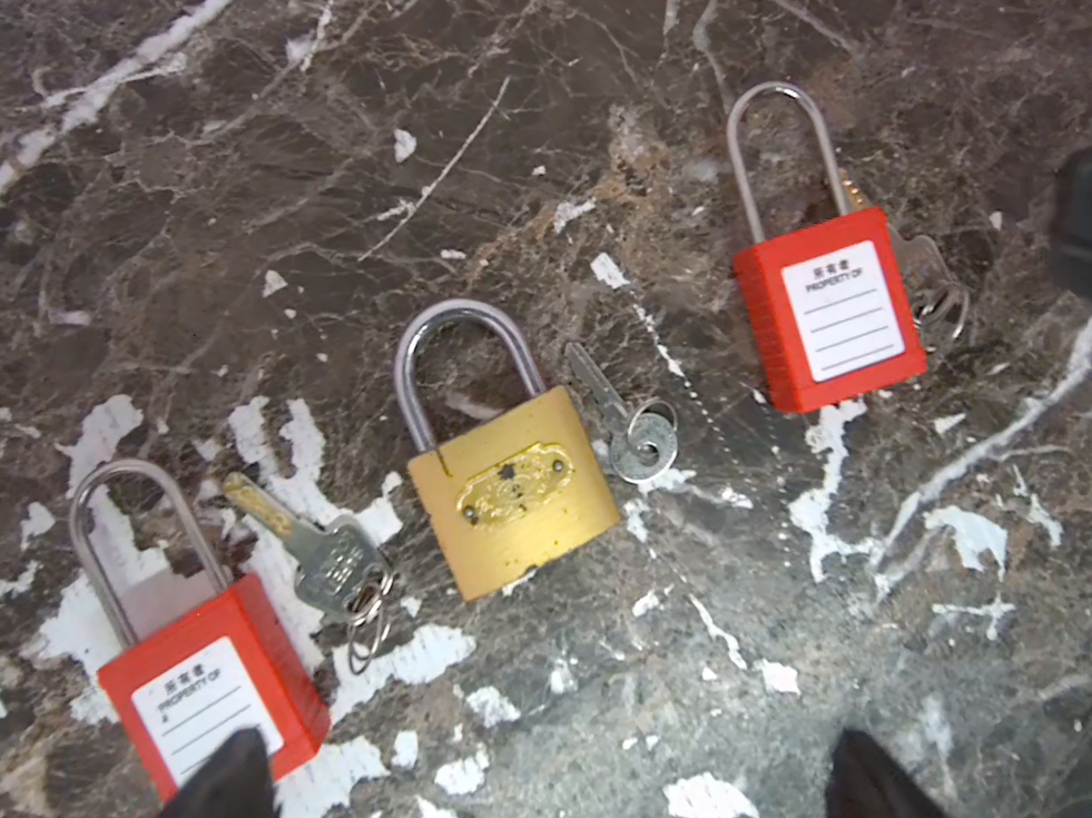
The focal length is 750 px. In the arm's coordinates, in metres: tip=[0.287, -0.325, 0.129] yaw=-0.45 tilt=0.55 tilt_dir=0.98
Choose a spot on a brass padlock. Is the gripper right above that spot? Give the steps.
Brass padlock: pixel (513, 490)
Where the gripper would land: (500, 586)
Error right in the picture ≈ 0.003 m
Error up in the picture ≈ 0.024 m
Picture right, in the arm's axes = (cos(yaw), sin(yaw)) = (cos(-0.45), sin(-0.45)) = (0.900, -0.435)
Picture up, in the arm's axes = (-sin(yaw), cos(yaw)) = (0.435, 0.900)
Move = error right × picture right + error up × picture up = 0.003 × (0.900, -0.435) + 0.024 × (0.435, 0.900) = (0.013, 0.020) m
New position = tip + move = (0.287, -0.325) + (0.013, 0.020) = (0.300, -0.305) m
Distance to move = √(0.013² + 0.020²) = 0.024 m
Lined up (within 0.02 m)? 0.024 ≥ 0.02, so no
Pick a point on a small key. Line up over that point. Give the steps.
Small key: pixel (619, 410)
Where the gripper would land: (500, 586)
Error right in the picture ≈ 0.035 m
Error up in the picture ≈ 0.043 m
Picture right, in the arm's axes = (cos(yaw), sin(yaw)) = (cos(-0.45), sin(-0.45)) = (0.900, -0.435)
Picture up, in the arm's axes = (-sin(yaw), cos(yaw)) = (0.435, 0.900)
Move = error right × picture right + error up × picture up = 0.035 × (0.900, -0.435) + 0.043 × (0.435, 0.900) = (0.050, 0.023) m
New position = tip + move = (0.287, -0.325) + (0.050, 0.023) = (0.337, -0.302) m
Distance to move = √(0.050² + 0.023²) = 0.055 m
Lined up before moving (within 0.02 m)? 0.055 ≥ 0.02, so no
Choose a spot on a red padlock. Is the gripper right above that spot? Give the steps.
Red padlock: pixel (213, 696)
Where the gripper would land: (500, 586)
Error right in the picture ≈ -0.072 m
Error up in the picture ≈ -0.024 m
Picture right, in the arm's axes = (cos(yaw), sin(yaw)) = (cos(-0.45), sin(-0.45)) = (0.900, -0.435)
Picture up, in the arm's axes = (-sin(yaw), cos(yaw)) = (0.435, 0.900)
Move = error right × picture right + error up × picture up = -0.072 × (0.900, -0.435) + (-0.024) × (0.435, 0.900) = (-0.075, 0.010) m
New position = tip + move = (0.287, -0.325) + (-0.075, 0.010) = (0.212, -0.315) m
Distance to move = √((-0.075)² + 0.010²) = 0.076 m
Lined up (within 0.02 m)? 0.076 ≥ 0.02, so no
